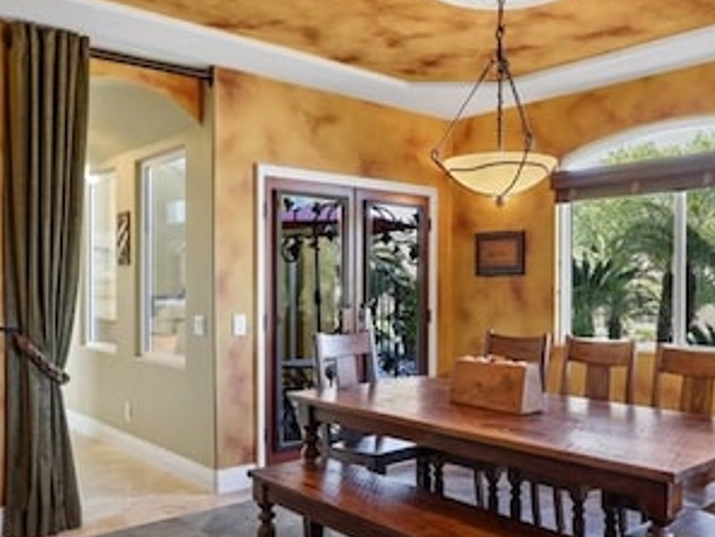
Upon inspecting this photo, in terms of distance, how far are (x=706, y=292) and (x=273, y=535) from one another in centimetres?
303

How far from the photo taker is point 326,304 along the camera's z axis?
545 cm

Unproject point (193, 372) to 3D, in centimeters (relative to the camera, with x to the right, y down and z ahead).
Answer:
(-111, 72, 509)

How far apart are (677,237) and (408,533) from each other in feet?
9.93

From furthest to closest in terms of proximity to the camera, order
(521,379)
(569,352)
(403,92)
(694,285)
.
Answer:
(403,92)
(694,285)
(569,352)
(521,379)

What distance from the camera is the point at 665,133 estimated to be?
474 centimetres

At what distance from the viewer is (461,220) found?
6131mm

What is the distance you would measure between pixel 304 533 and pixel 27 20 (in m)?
3.07

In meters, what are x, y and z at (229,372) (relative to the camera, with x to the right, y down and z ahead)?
(-0.83, 0.69, 4.88)

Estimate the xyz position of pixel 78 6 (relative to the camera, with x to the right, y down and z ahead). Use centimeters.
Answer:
(-140, -133, 384)

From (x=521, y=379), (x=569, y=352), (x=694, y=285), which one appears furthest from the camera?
(x=694, y=285)

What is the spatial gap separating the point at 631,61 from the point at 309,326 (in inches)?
112

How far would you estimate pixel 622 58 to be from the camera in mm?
4459

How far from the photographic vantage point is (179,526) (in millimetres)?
4098

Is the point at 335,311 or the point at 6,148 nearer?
the point at 6,148

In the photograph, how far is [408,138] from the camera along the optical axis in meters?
5.90

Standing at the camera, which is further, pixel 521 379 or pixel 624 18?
pixel 624 18

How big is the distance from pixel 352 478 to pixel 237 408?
1770 millimetres

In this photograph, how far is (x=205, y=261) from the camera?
4928 mm

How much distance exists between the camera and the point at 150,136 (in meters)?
5.71

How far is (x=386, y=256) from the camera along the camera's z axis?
19.0 ft

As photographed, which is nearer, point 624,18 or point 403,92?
point 624,18

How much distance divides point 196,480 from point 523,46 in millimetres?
3533
